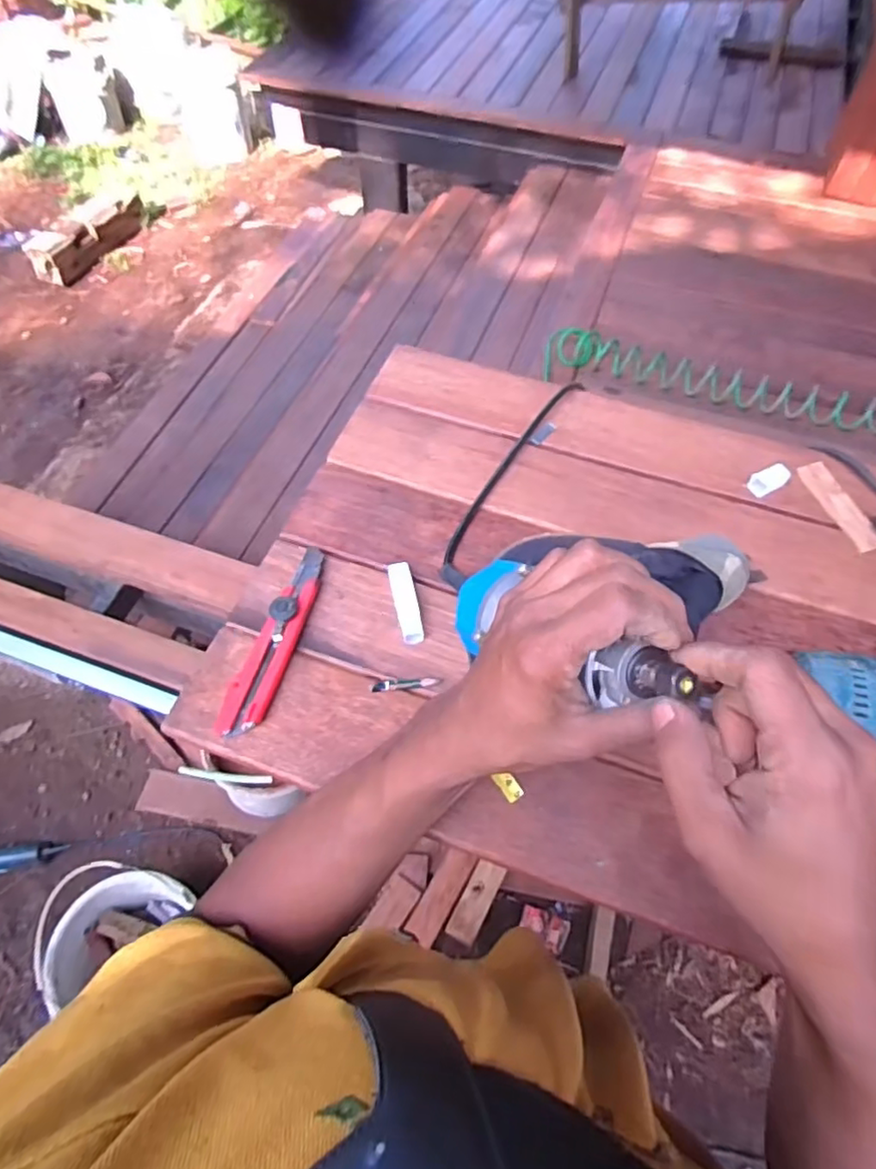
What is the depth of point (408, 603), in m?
0.50
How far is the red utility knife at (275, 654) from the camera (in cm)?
49.3
